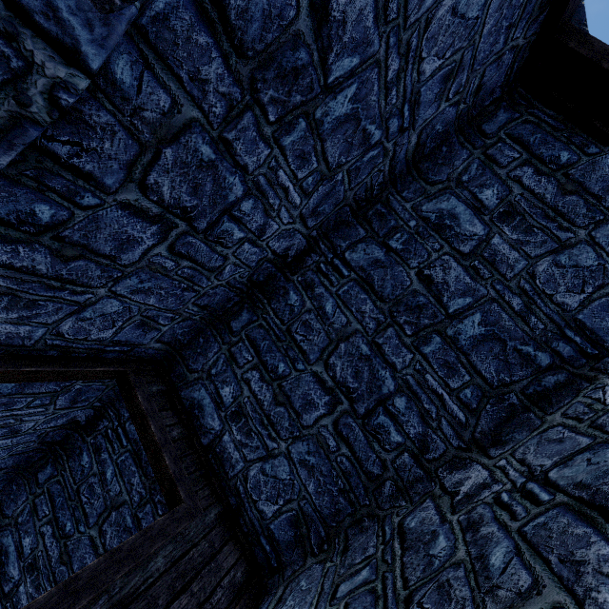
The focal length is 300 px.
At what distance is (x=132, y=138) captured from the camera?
1.78 meters

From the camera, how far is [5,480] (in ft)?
14.7

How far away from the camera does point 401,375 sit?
3.40 meters

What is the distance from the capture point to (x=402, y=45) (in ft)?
7.63

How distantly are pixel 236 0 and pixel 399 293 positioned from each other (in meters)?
2.89

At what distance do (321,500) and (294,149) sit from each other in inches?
141

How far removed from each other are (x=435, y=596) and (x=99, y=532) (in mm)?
4386

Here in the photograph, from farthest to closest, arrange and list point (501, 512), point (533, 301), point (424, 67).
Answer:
1. point (533, 301)
2. point (424, 67)
3. point (501, 512)

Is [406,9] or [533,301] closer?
[406,9]

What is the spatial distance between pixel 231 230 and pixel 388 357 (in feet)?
7.18

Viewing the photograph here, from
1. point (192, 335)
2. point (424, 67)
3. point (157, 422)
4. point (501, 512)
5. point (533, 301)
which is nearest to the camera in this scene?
point (501, 512)

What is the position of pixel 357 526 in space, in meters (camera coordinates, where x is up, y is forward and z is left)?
(-2.27, 3.11, -0.54)

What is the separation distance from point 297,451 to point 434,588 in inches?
77.7

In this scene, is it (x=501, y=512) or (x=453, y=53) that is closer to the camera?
(x=501, y=512)

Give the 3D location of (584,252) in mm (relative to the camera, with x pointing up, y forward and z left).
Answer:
(538, 3156, -2905)

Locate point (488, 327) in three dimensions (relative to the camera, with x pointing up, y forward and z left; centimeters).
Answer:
(-25, 326, -197)

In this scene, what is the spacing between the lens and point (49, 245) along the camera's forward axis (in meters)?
2.01

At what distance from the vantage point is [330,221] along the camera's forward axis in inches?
151

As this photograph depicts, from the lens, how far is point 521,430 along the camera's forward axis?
278cm

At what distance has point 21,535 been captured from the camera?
436 cm

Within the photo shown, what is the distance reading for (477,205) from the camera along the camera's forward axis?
3.56 metres

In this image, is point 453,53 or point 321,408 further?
point 321,408

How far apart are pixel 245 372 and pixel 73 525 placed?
3.21 metres
